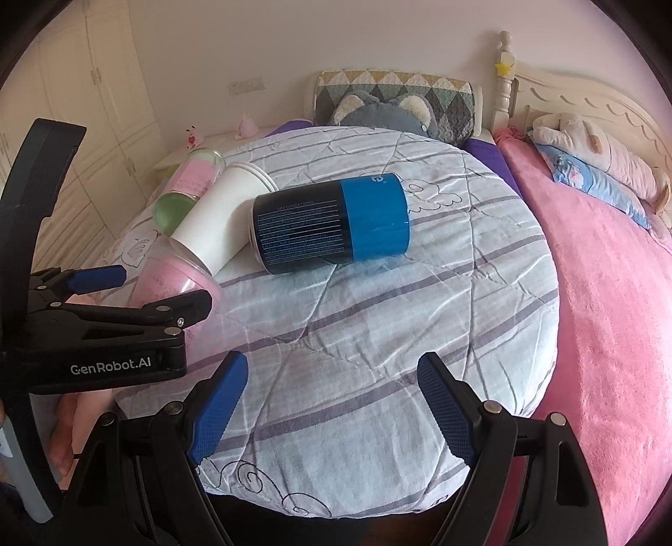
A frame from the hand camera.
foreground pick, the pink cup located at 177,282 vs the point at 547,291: pink cup located at 177,282
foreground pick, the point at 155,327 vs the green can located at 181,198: point at 155,327
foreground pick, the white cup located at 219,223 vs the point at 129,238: white cup located at 219,223
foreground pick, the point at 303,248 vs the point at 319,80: point at 303,248
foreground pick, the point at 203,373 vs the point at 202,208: point at 203,373
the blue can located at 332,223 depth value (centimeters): 16.7
